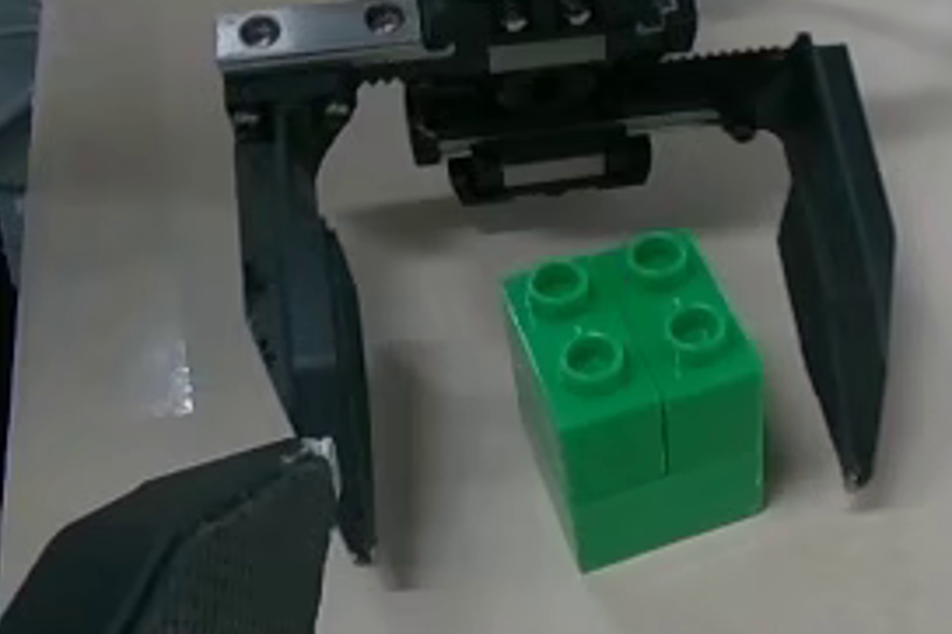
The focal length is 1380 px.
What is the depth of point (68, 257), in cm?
26.1
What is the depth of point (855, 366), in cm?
21.5
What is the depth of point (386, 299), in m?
0.247
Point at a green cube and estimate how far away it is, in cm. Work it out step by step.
Position in the image: (635, 387)
Endpoints: (598, 253), (691, 533)
Size in pixels = sqrt((691 - 598)^2 + (533 - 253)^2) = 295 px
Physical size: about 4.5 cm
Depth = focal length * physical size / size in pixels = 1380 * 4.5 / 295 = 21.1 cm
